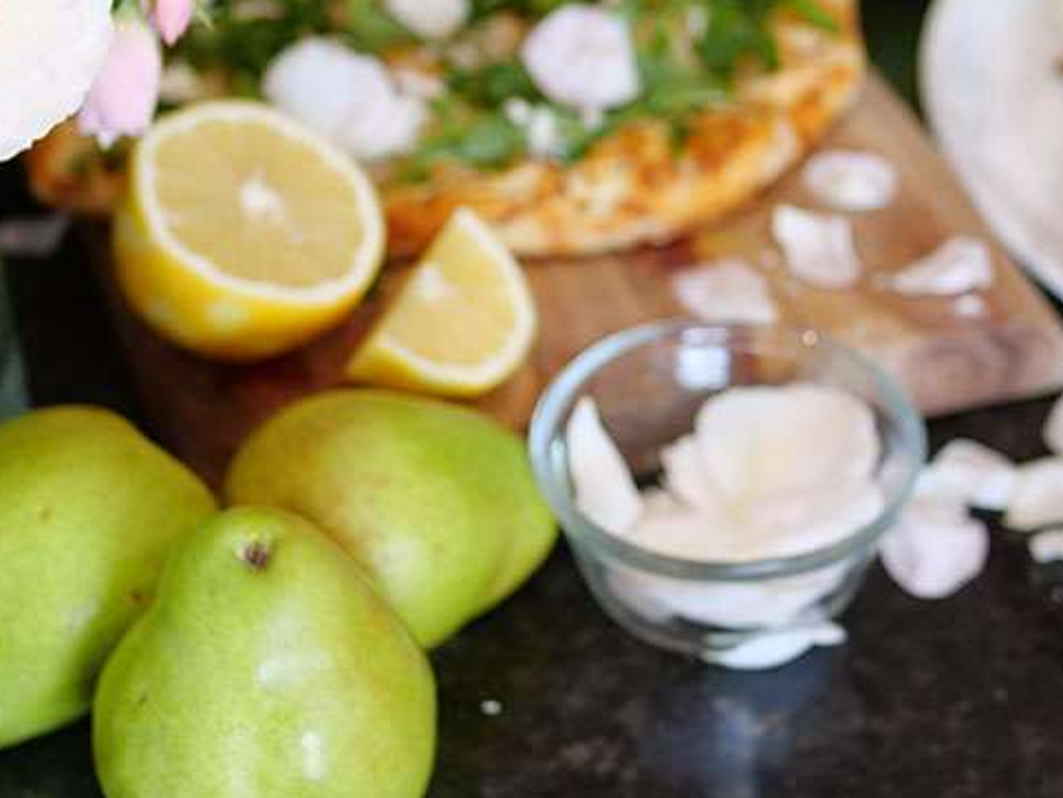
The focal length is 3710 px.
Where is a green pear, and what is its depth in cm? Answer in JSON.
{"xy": [263, 708], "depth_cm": 79.4}
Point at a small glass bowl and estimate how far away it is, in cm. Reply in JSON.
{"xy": [662, 413], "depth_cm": 93.5}
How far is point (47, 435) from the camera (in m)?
0.847
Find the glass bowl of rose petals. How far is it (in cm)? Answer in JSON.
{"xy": [726, 483], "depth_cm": 91.1}
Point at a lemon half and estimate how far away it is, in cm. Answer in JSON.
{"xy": [243, 230], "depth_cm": 94.5}
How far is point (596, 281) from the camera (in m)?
1.004
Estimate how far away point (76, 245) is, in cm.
103.0
